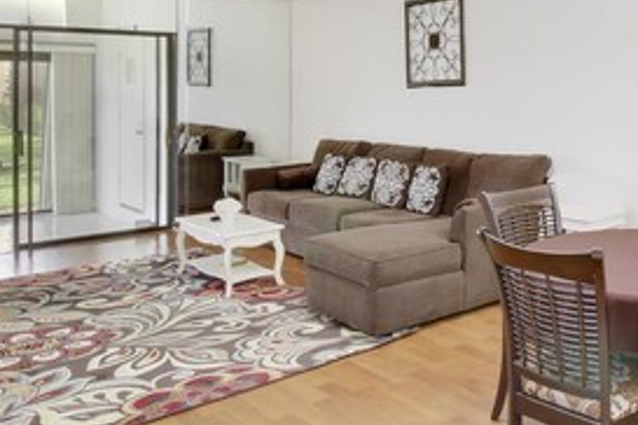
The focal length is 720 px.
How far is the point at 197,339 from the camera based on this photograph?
13.7ft

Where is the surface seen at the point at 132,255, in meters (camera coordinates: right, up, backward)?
(-1.38, -0.29, -6.23)

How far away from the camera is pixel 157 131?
7.00 m

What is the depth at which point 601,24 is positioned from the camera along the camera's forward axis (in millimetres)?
4105

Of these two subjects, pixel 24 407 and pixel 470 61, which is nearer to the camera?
pixel 24 407

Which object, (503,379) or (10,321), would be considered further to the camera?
(10,321)

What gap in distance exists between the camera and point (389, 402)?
3.27m

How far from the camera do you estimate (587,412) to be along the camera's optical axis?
207 cm

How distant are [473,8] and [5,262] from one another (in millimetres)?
4059

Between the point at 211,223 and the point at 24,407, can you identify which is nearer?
the point at 24,407

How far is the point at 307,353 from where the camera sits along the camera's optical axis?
388 centimetres

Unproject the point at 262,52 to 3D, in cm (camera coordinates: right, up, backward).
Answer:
(-53, 158, -720)

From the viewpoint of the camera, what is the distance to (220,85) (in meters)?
7.13

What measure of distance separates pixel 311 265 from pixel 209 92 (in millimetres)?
3197

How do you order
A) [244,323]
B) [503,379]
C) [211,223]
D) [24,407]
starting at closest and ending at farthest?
[503,379], [24,407], [244,323], [211,223]

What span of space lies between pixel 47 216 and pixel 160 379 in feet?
12.0

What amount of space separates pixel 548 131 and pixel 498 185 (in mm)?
494

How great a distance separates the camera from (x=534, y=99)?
4.69 meters

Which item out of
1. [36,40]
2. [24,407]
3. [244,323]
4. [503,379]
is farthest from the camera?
[36,40]

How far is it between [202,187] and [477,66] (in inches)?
124

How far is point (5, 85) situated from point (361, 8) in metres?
2.91

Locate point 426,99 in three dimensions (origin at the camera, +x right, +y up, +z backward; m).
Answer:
(0.86, 0.90, -5.66)

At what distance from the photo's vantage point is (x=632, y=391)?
2.08 meters
